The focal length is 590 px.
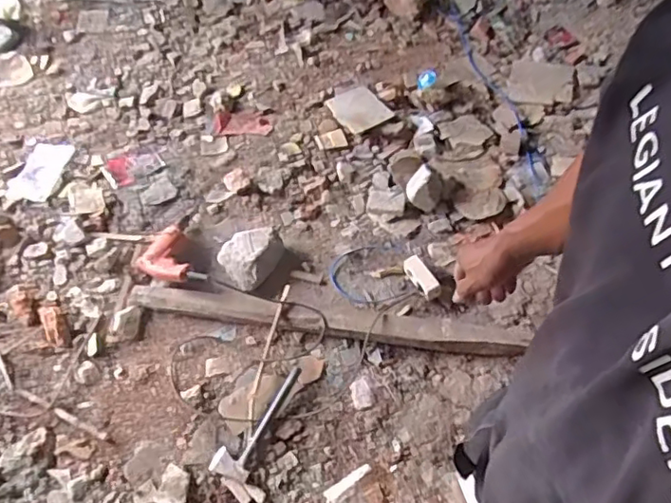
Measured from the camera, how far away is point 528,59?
200.2cm

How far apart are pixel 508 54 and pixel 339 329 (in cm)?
119.9

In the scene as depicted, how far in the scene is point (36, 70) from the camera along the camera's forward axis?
1963 millimetres

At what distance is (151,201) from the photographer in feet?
5.510

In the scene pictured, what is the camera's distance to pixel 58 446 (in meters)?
1.317

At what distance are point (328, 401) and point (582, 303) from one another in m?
1.076

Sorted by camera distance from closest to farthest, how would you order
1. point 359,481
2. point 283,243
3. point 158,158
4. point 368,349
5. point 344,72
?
point 359,481
point 368,349
point 283,243
point 158,158
point 344,72

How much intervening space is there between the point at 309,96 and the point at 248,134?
245mm

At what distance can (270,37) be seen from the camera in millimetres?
2032

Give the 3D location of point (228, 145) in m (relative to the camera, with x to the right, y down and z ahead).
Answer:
(-0.318, -0.314, 1.778)

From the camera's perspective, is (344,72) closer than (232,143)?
No

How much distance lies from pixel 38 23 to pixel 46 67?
220 mm

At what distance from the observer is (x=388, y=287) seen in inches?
60.36

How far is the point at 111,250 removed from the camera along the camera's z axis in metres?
1.590

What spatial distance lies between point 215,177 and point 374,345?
2.282 ft

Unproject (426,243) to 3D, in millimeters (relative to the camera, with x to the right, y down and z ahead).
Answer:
(247, -22, 1602)

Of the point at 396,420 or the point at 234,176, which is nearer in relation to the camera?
the point at 396,420

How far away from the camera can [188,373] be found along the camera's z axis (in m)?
1.404

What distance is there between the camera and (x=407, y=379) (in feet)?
4.529

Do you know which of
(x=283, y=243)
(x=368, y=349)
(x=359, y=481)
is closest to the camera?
(x=359, y=481)

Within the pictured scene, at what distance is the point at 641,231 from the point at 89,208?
160.6cm

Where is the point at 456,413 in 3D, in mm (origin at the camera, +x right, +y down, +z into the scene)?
(272, 365, 1332)

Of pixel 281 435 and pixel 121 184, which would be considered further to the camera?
pixel 121 184
